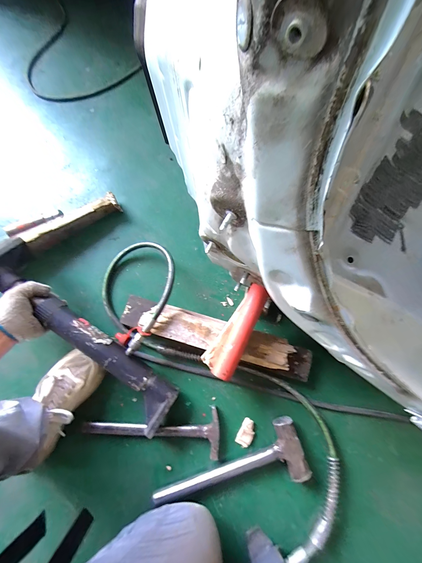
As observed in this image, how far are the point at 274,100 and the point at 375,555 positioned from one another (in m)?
0.780

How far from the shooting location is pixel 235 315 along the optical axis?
0.476 meters

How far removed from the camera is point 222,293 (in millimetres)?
585

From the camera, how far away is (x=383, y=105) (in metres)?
0.496

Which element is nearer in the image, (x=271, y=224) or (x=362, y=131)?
(x=271, y=224)

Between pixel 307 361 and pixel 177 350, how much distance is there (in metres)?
0.301

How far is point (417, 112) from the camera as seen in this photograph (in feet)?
1.851

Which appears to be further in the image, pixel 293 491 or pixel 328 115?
pixel 293 491

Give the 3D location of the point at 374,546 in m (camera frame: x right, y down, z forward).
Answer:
(0.330, 0.536, 0.447)

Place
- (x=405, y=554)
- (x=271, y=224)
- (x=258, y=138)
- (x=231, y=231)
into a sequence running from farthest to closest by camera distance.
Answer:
1. (x=405, y=554)
2. (x=231, y=231)
3. (x=271, y=224)
4. (x=258, y=138)

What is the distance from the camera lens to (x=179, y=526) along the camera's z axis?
1.221 feet

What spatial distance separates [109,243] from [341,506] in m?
0.829

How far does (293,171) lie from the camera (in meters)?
0.122

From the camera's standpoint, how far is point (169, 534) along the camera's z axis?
1.182 ft

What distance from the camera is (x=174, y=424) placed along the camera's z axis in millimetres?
495

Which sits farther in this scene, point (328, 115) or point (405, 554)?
point (405, 554)

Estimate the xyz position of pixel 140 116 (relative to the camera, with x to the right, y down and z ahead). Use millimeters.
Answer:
(-251, -590, 790)

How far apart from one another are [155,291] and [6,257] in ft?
1.047

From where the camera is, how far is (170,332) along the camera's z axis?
49.2 cm

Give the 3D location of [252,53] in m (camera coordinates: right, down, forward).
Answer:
(0.018, -0.099, 0.096)

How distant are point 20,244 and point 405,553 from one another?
102.0 centimetres

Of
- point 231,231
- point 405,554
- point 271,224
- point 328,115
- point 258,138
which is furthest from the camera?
point 405,554

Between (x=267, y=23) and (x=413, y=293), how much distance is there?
664 millimetres
